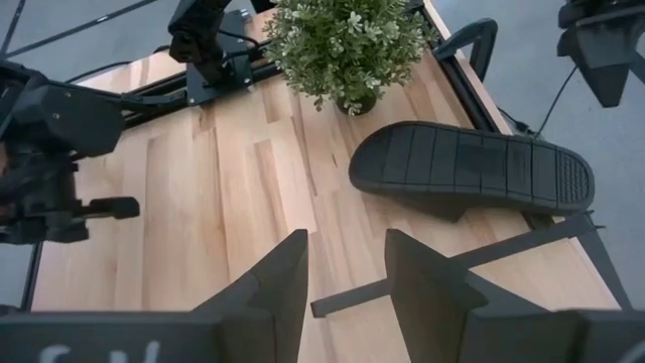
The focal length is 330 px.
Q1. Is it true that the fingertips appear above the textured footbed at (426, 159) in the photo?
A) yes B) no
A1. B) no

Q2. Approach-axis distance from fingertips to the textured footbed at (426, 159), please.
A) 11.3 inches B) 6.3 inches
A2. A) 11.3 inches

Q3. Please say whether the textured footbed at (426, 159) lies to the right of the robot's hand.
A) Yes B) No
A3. A) Yes

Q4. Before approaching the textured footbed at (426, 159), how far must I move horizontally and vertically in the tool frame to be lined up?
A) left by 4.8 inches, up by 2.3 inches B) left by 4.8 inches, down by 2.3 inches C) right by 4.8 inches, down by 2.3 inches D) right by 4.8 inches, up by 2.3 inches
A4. C) right by 4.8 inches, down by 2.3 inches

